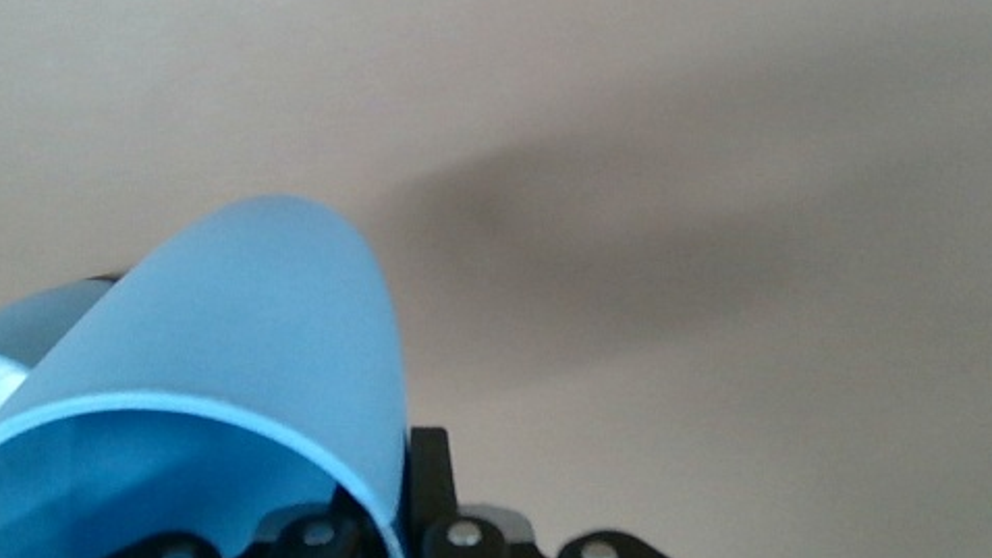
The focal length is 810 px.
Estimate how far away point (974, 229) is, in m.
0.358
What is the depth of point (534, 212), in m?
0.358
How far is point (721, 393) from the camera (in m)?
0.376
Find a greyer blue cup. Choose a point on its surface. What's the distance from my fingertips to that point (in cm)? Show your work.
Where the fingertips would meet: at (408, 476), depth ≈ 16.4 cm
Greyer blue cup: at (229, 386), depth ≈ 11.7 cm
Forward = object depth - fingertip depth = 11.7 - 16.4 = -4.7 cm
Right of the fingertips ≈ -2.3 cm
Down from the fingertips ≈ -3.0 cm
Total distance = sqrt(forward^2 + right^2 + down^2) = sqrt((-4.7)^2 + (-2.3)^2 + (-3.0)^2) = 6.0 cm
